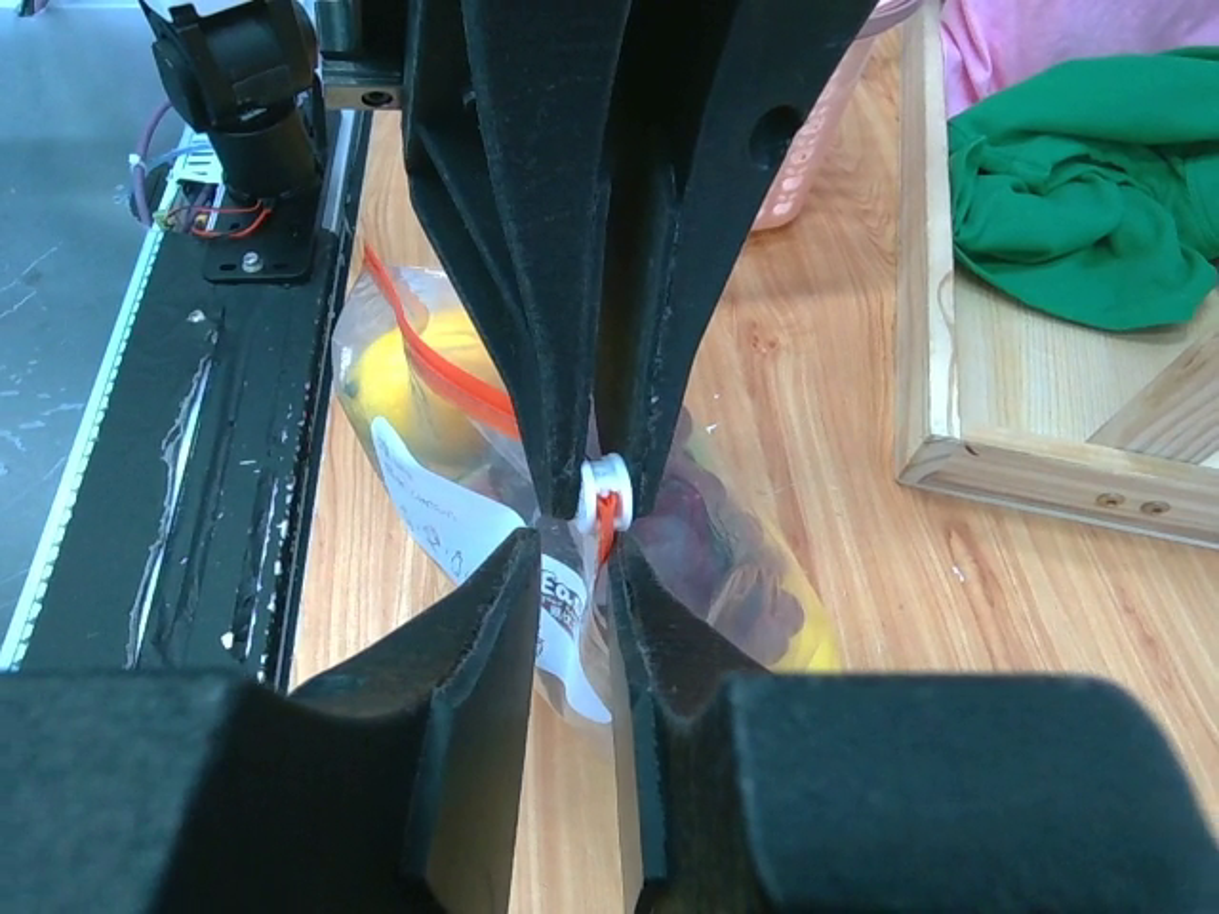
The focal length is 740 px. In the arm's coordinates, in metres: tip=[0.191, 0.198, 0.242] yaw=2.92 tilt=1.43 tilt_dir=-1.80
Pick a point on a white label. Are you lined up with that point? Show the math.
White label: pixel (459, 524)
Spot straight below the gripper: (571, 549)
Error right in the picture ~ -0.030 m
Error up in the picture ~ 0.029 m
Picture right, in the arm's axes = (cos(yaw), sin(yaw)) = (cos(2.92), sin(2.92)) = (-0.976, 0.220)
Picture up, in the arm's axes = (-sin(yaw), cos(yaw)) = (-0.220, -0.976)
Move = error right * picture right + error up * picture up = -0.030 * (-0.976, 0.220) + 0.029 * (-0.220, -0.976) = (0.023, -0.035) m
Goal = tip + move = (0.191, 0.198) + (0.023, -0.035) = (0.214, 0.163) m
Distance to move = sqrt(0.023**2 + (-0.035)**2) = 0.042 m
Lined up (within 0.02 m)? 0.042 >= 0.02, so no
